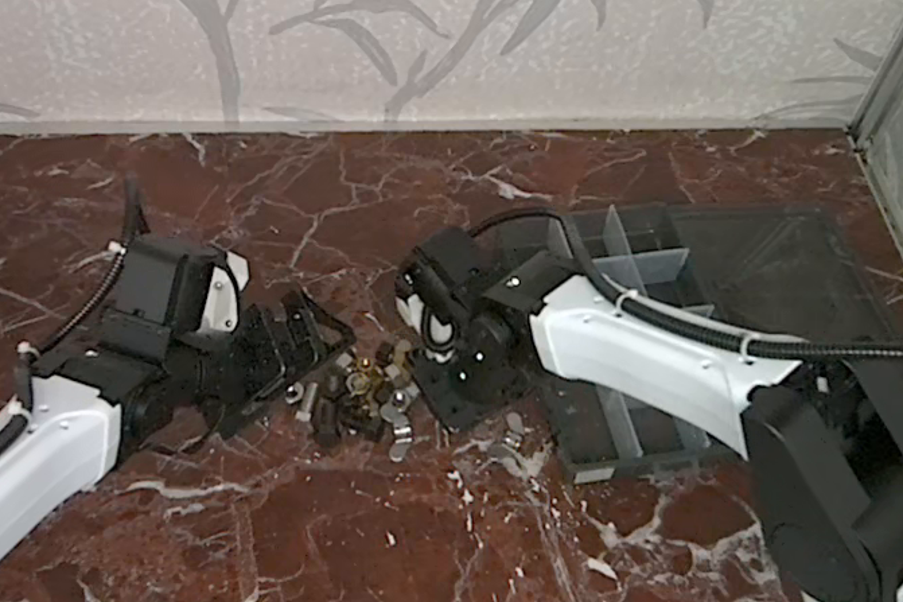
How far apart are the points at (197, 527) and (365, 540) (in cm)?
15.6
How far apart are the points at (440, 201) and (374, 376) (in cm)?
26.2
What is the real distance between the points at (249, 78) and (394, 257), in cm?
30.0
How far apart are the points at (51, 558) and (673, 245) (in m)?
0.711
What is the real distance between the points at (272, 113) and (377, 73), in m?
0.149
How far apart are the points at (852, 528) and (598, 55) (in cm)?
78.3
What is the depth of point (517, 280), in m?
0.712
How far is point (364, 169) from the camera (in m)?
1.203
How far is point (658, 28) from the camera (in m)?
1.181
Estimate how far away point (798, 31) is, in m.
1.184
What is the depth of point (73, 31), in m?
1.171
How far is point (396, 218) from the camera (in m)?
1.155
